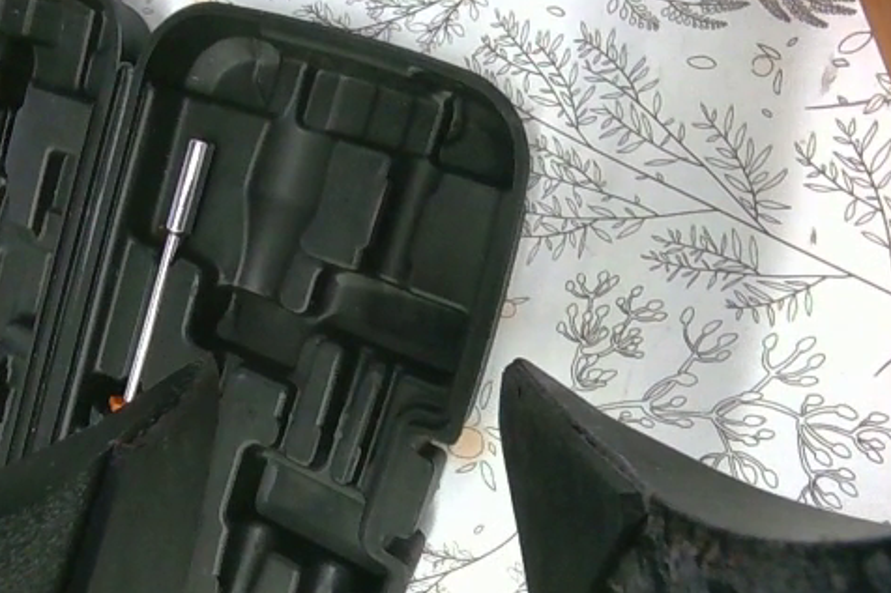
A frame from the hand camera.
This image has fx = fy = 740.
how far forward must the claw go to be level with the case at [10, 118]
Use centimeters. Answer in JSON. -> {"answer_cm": 15.5}
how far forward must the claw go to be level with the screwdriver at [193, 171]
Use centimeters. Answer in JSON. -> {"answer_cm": 11.5}
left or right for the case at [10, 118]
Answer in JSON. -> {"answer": "left"}
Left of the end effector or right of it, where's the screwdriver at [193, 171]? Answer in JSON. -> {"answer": "left"}
